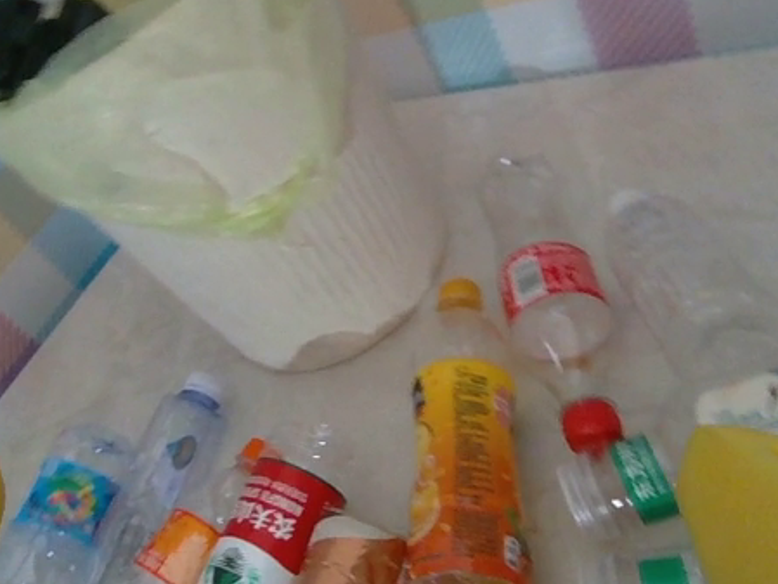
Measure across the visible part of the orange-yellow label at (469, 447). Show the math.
True size ≈ 11.8 cm
Endpoints: (469, 359), (469, 572)
Size in the image = 572 - 359 = 213 px
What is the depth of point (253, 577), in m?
0.372
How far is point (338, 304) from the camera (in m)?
0.494
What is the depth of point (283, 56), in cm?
38.0
